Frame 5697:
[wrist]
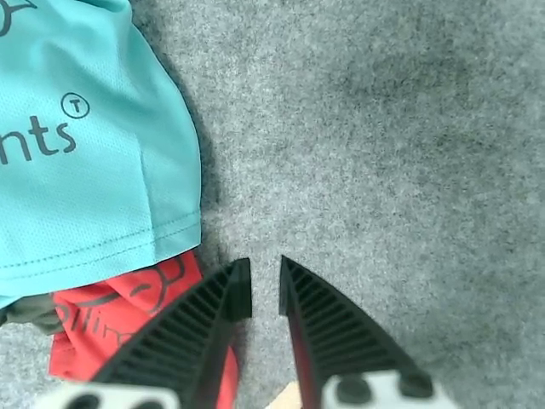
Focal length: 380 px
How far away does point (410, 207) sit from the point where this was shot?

235 millimetres.

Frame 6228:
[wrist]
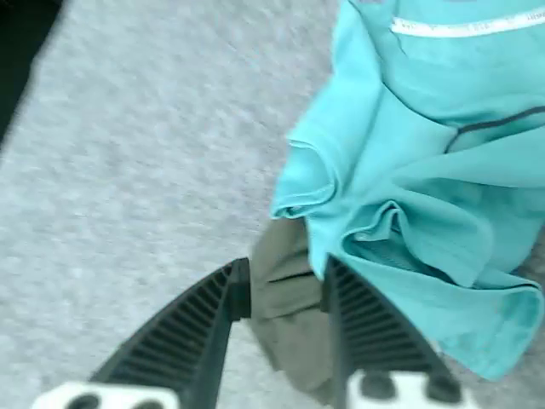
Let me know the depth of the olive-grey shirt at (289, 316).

237 millimetres.

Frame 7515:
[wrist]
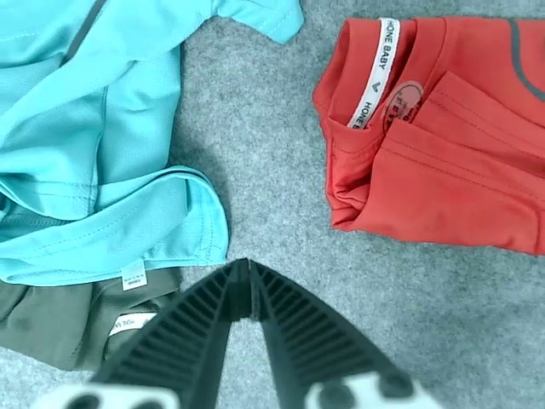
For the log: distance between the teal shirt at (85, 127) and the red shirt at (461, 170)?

225 millimetres.

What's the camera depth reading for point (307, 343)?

92 millimetres.

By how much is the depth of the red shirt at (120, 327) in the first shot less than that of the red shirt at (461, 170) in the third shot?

32 millimetres.

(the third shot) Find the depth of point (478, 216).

243 millimetres.

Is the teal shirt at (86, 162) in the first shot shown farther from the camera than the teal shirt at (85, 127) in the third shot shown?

No.

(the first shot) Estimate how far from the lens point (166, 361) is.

85 millimetres.

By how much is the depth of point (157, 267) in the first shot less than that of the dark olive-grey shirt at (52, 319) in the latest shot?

33 millimetres.

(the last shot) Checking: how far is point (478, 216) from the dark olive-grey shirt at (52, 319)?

270 millimetres.

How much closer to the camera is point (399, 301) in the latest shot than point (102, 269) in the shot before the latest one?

52 millimetres.

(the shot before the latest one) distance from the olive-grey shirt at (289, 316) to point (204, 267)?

87 millimetres.

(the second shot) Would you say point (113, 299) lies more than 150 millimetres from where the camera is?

Yes.

